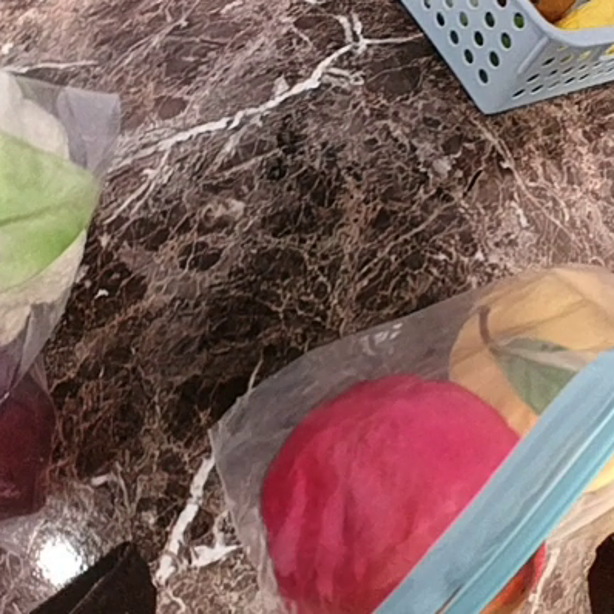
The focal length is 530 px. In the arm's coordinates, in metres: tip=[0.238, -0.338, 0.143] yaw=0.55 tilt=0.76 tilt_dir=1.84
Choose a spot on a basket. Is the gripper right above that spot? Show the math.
Basket: at (500, 47)
Spot straight below the gripper: (374, 576)
Gap right in the picture ≈ 0.090 m
Gap up in the picture ≈ 0.215 m
Picture right, in the arm's axes = (cos(yaw), sin(yaw)) = (cos(0.55), sin(0.55)) = (0.853, 0.523)
Picture up, in the arm's axes = (-sin(yaw), cos(yaw)) = (-0.523, 0.853)
Move = gap right × picture right + gap up × picture up = 0.090 × (0.853, 0.523) + 0.215 × (-0.523, 0.853) = (-0.036, 0.230) m
New position = tip + move = (0.238, -0.338) + (-0.036, 0.230) = (0.202, -0.108) m
Distance to move = √((-0.036)² + 0.230²) = 0.233 m
Lined up (within 0.02 m)? 0.233 ≥ 0.02, so no
